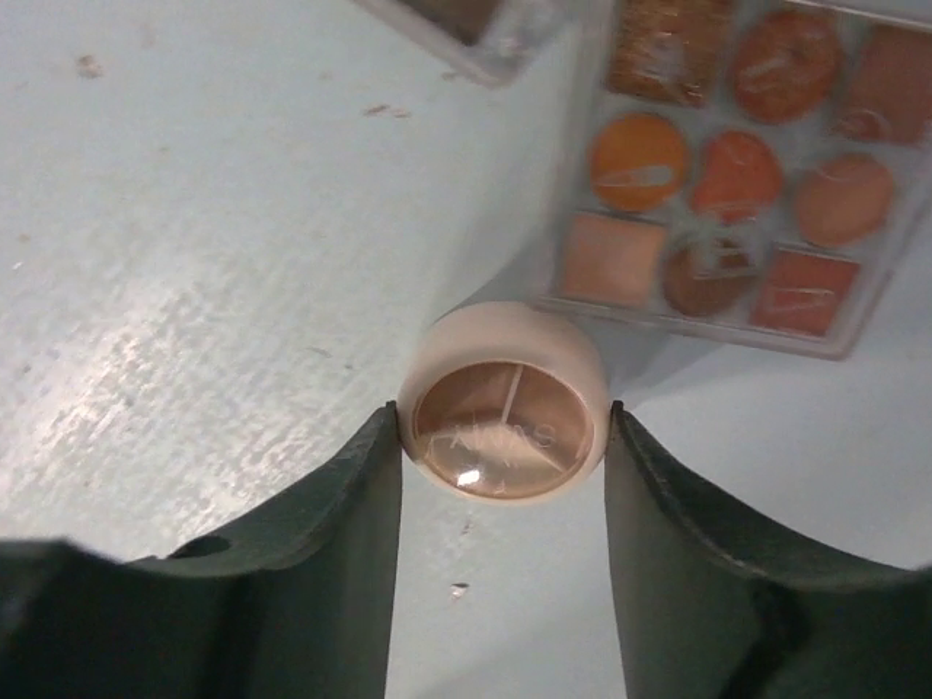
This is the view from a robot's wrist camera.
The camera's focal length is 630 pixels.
Prompt: If a cloth is pulled across the picture starting from the right edge, which gets covered first: the palette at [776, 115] or the round compact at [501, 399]?
Response: The palette.

Prompt: If you counted objects on each side of the photo's vertical midline, which side's count, left or right, would include the palette?
Response: Right.

Prompt: If someone viewed this photo upside down, would the round compact look lower than the palette to them?
Response: No.

